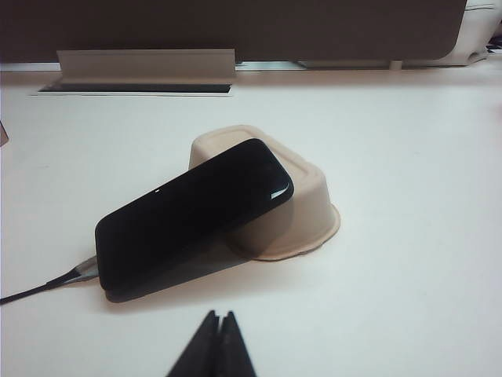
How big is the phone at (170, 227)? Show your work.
True span ≈ 16.2 cm
Edges: (98, 268), (281, 166)
Span in pixels = sqrt((281 - 98)^2 + (268 - 166)^2) = 210 px
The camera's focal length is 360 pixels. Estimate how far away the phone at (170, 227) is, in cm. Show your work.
Distance from the camera = focal length * true span / span in pixels = 360 * 16.2 / 210 = 27.8 cm
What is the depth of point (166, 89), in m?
0.669
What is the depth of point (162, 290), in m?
0.276
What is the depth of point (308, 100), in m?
0.599
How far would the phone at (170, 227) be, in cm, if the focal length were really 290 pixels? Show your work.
Distance from the camera = focal length * true span / span in pixels = 290 * 16.2 / 210 = 22.4 cm
